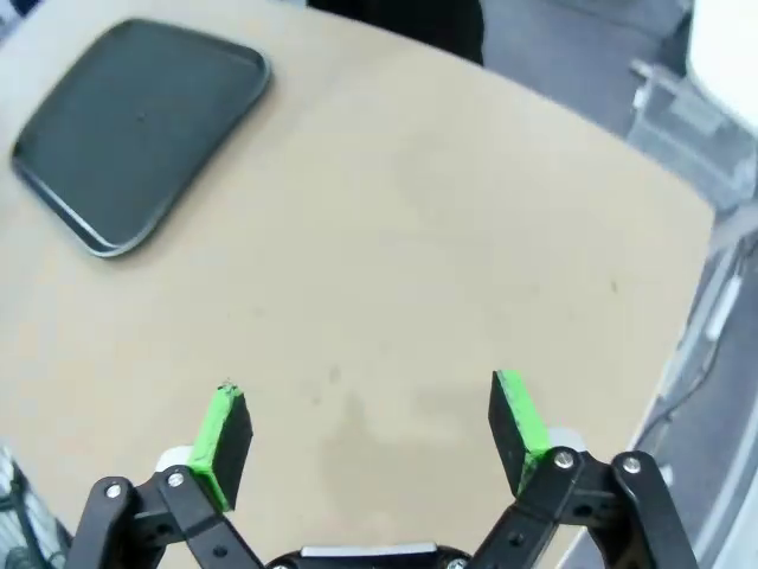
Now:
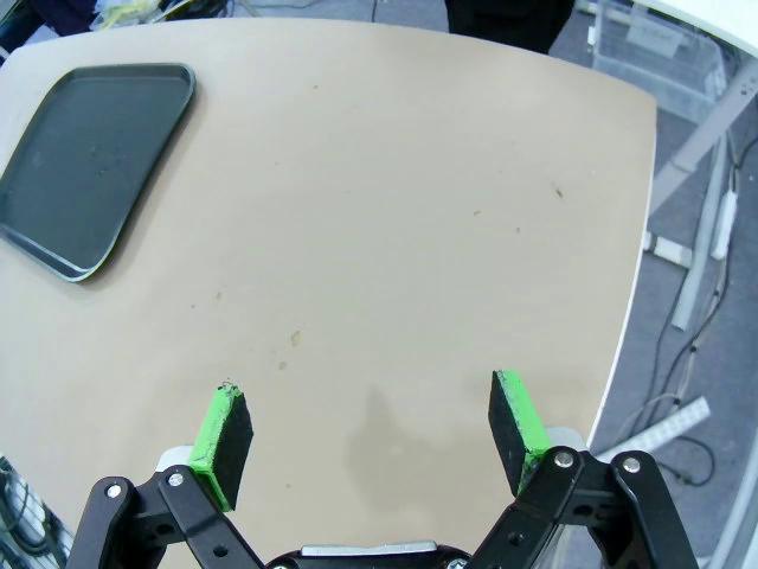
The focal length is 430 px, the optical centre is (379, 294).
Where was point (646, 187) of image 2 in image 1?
[691, 295]
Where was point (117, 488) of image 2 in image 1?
on the gripper
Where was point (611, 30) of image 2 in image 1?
[658, 97]
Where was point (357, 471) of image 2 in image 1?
[378, 514]
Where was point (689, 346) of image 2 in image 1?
[665, 416]
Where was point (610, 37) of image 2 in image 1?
[655, 104]
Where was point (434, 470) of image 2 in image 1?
[452, 524]
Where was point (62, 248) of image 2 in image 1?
[90, 212]
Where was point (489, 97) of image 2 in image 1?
[571, 173]
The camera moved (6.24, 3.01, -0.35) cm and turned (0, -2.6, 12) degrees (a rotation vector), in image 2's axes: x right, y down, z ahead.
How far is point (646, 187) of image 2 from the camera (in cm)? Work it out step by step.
Match in image 1: (691, 295)
Lens distortion: too large to triangulate
Depth by eye ≈ 29.8 cm
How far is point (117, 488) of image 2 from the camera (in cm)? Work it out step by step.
Match in image 1: it moves with the camera, so can't triangulate
Depth by eye ≈ 8.0 cm
